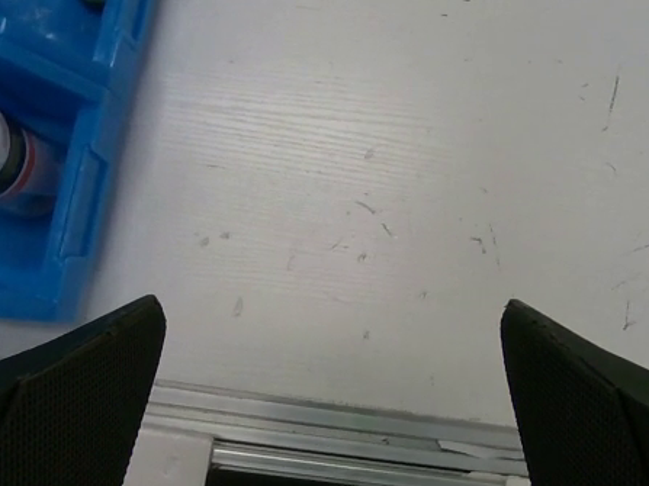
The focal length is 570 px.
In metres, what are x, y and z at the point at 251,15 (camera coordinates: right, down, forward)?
(-0.054, -0.171, 0.431)

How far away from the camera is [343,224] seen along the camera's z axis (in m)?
0.411

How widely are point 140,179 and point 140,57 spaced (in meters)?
0.092

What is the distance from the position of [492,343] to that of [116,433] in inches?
12.68

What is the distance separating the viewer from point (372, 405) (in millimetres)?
395

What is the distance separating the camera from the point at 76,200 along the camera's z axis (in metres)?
0.360

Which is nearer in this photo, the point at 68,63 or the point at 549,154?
the point at 68,63

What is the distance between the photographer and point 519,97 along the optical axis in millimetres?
421

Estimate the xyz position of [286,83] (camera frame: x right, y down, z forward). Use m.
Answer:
(-0.028, -0.118, 0.424)

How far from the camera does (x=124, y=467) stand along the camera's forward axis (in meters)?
0.128

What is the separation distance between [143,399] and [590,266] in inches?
14.05

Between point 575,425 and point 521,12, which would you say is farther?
point 521,12

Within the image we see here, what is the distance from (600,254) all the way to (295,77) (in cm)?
26.0

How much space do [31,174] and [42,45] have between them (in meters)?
0.077

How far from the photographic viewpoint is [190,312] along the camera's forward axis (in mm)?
404

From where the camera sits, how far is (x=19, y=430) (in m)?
0.089

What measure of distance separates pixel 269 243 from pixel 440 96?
16.7 centimetres

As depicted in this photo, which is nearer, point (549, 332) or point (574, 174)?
point (549, 332)

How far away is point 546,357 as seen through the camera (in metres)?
0.113

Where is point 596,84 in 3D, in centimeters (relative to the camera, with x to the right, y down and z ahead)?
(20.6, -12.0, 42.1)

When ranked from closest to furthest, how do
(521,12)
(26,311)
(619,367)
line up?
(619,367) < (26,311) < (521,12)

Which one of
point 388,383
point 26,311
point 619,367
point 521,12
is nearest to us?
point 619,367

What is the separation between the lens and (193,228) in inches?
16.20
